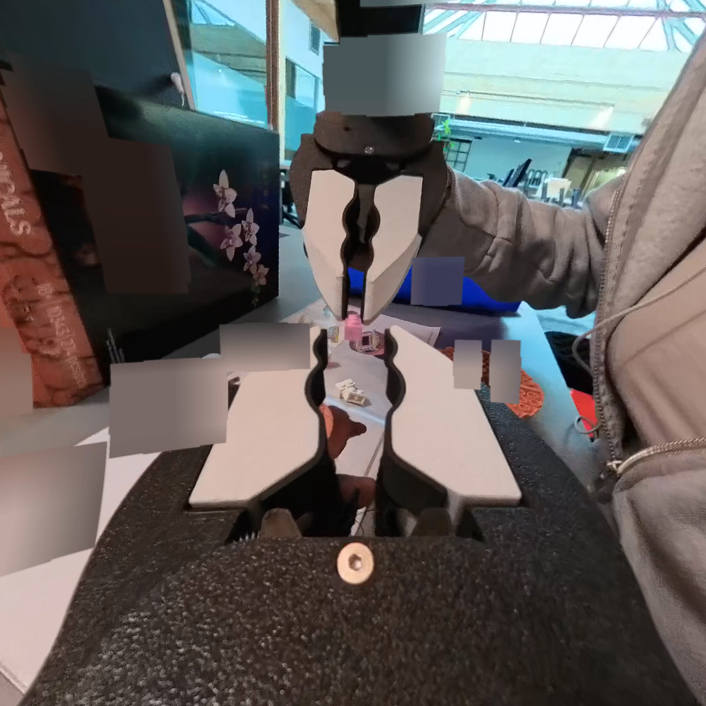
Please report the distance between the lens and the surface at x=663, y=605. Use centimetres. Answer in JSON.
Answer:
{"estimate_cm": 14}
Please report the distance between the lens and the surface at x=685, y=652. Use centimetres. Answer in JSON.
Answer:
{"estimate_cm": 13}
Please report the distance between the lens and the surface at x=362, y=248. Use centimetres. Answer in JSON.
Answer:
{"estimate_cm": 22}
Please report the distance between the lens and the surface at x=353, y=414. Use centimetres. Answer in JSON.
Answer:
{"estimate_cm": 24}
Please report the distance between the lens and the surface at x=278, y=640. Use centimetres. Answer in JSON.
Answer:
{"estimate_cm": 4}
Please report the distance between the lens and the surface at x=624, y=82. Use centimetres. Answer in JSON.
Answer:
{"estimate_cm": 431}
